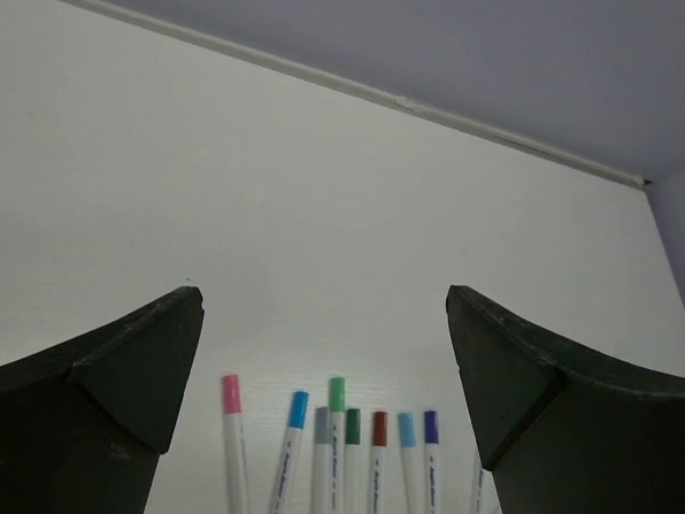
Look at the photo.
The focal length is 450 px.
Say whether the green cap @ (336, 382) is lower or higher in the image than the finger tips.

lower

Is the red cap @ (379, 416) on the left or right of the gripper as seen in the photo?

right

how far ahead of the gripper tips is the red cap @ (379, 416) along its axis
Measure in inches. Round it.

~2 inches

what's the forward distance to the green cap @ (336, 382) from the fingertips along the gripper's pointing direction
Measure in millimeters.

~78 millimeters

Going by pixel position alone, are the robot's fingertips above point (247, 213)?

no

